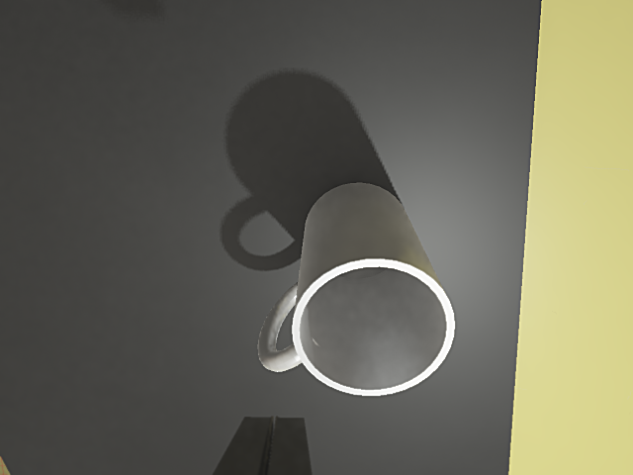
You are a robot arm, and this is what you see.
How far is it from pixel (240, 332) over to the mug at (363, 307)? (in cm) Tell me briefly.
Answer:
Pixel (240, 332) and the mug at (363, 307) are 10.3 centimeters apart.
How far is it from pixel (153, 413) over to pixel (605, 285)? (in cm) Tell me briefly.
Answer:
Pixel (153, 413) and pixel (605, 285) are 34.4 centimeters apart.
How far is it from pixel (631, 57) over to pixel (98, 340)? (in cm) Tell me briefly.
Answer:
Pixel (631, 57) and pixel (98, 340) are 38.4 centimeters apart.
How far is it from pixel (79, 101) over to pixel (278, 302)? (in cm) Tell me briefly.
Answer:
Pixel (79, 101) and pixel (278, 302) are 16.5 centimeters apart.
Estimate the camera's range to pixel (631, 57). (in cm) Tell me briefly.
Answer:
Pixel (631, 57) has a depth from the camera of 24.5 centimeters.
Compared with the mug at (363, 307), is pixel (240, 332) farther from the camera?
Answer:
yes
